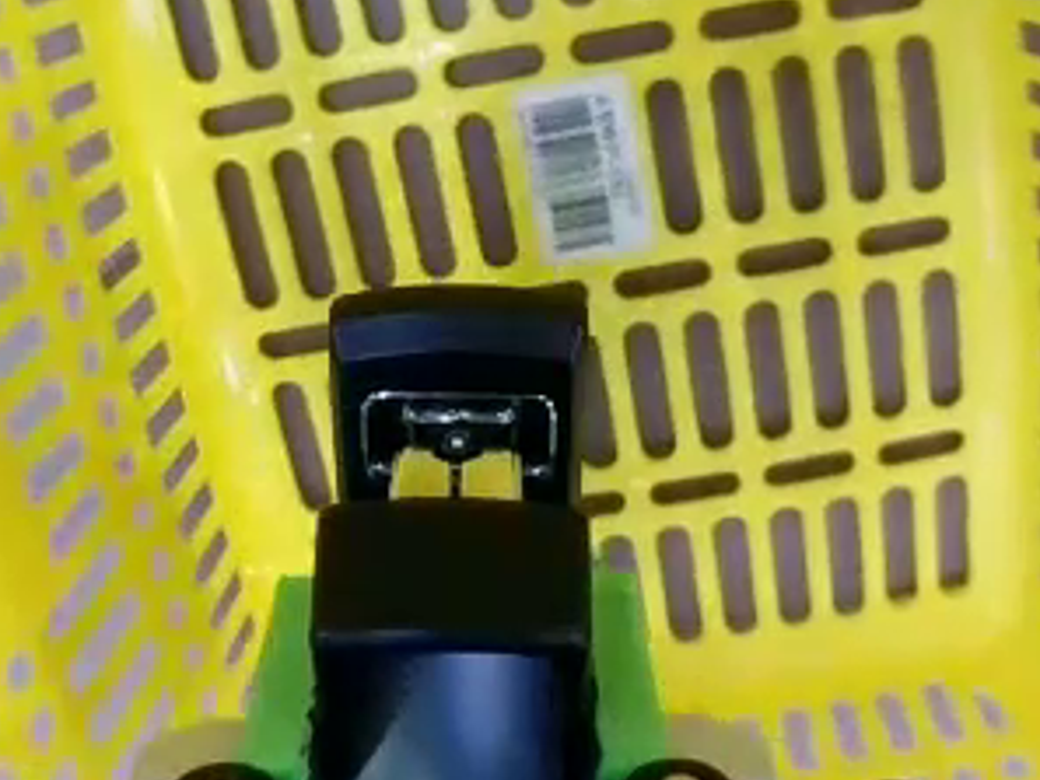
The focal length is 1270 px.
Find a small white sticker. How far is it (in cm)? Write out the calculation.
Location: (576, 131)
Endpoints: (571, 86), (599, 255)
Size in pixels = sqrt((599 - 571)**2 + (255 - 86)**2) = 171 px
Real size ~ 3.8 cm
Depth = focal length * real size / size in pixels = 1270 * 3.8 / 171 = 28.2 cm
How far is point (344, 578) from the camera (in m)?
0.11
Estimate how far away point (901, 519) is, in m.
0.29
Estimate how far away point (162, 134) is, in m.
0.28
